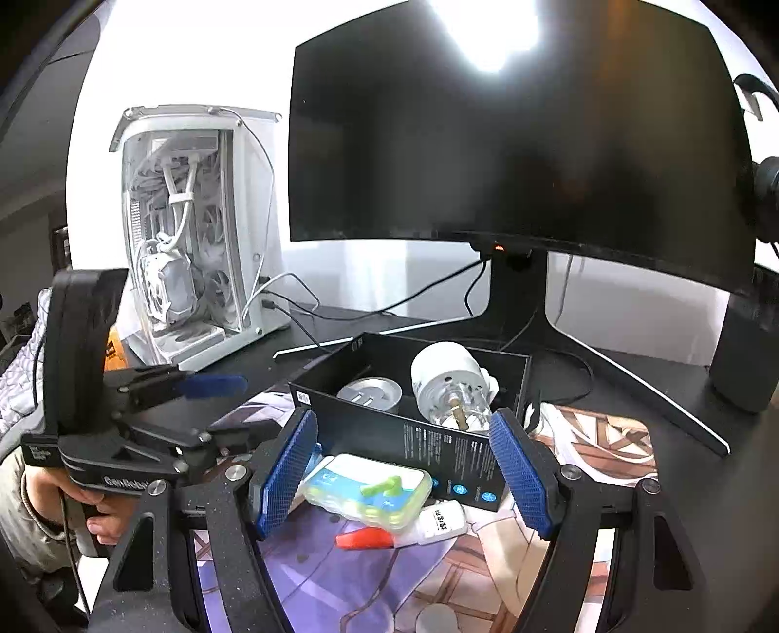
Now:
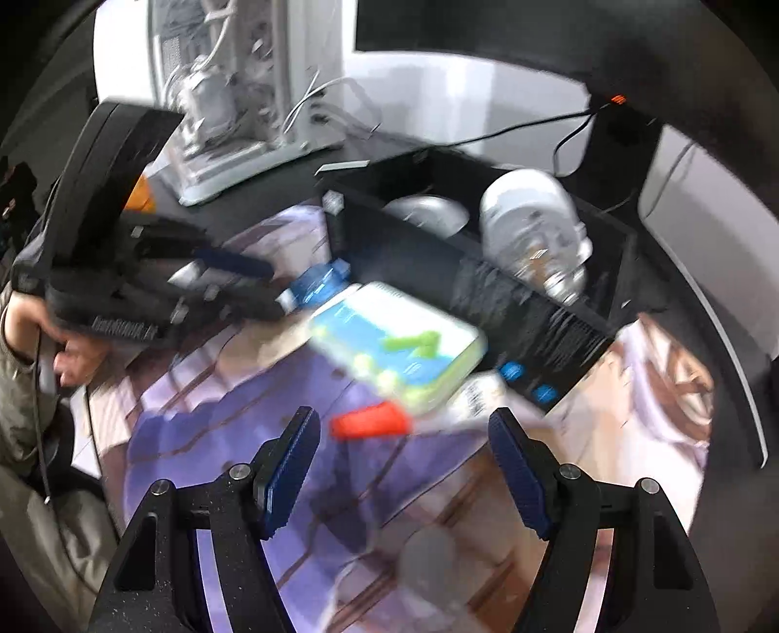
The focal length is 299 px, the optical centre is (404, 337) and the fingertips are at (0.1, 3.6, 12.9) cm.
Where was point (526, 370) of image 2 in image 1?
[468, 488]
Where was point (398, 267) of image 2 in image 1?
[358, 438]
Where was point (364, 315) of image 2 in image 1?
[344, 475]
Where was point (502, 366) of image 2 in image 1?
[452, 488]
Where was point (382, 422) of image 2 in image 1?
[375, 543]
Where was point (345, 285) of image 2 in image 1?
[321, 457]
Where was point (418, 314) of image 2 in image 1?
[382, 468]
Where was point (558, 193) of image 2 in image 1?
[462, 355]
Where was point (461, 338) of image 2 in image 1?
[415, 476]
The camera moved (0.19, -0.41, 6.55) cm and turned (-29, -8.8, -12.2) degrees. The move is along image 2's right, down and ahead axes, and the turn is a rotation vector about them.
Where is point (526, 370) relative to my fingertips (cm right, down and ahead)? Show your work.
Same point in image 1: (468, 488)
Lens distortion: too large to triangulate
Depth by eye ≈ 13.8 cm
Right of the camera ≈ 6.0 cm
Down from the camera ≈ 1.6 cm
Offset = (right, down, depth) − fingertips = (6.0, 1.6, 13.8) − (0.1, 3.6, 12.9) = (5.9, -2.0, 0.9) cm
Would the fingertips close on that exact spot? no
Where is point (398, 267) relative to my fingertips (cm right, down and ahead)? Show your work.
Same point in image 1: (358, 438)
Lens distortion: too large to triangulate
Depth by eye ≈ 15.6 cm
Right of the camera = (x − centre x) × depth / focal length = (398 − 404) × 15.6 / 299 = -0.3 cm
Down from the camera = (y − centre y) × depth / focal length = (267 − 337) × 15.6 / 299 = -3.7 cm
Offset = (right, down, depth) − fingertips = (-0.3, -3.7, 15.6) − (0.1, 3.6, 12.9) = (-0.4, -7.3, 2.7) cm
Would the fingertips close on that exact spot? no
